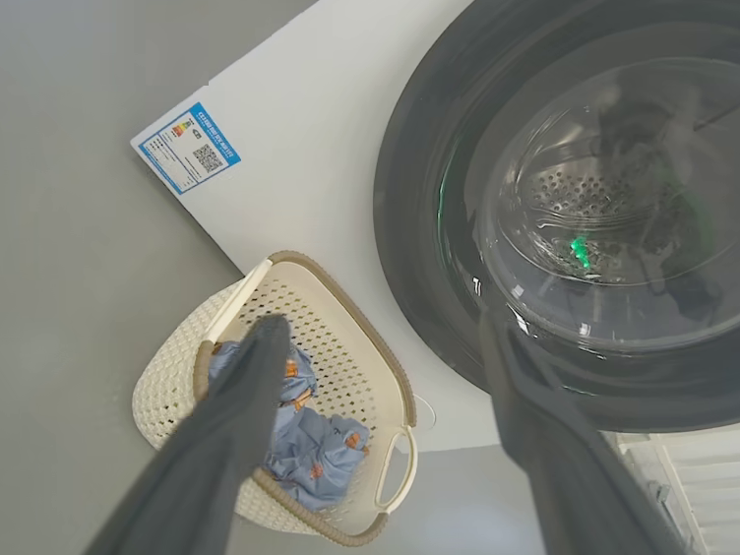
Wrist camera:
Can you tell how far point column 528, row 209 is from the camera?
Somewhere near 46.9 centimeters.
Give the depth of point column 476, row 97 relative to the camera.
That's 35.8 centimeters.
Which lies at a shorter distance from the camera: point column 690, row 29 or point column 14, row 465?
point column 690, row 29
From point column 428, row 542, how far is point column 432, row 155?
My estimate is 64.8 centimeters.
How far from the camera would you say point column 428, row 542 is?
Somewhere near 78.4 centimeters.
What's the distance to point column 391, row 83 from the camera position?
Looks like 38.5 centimeters.
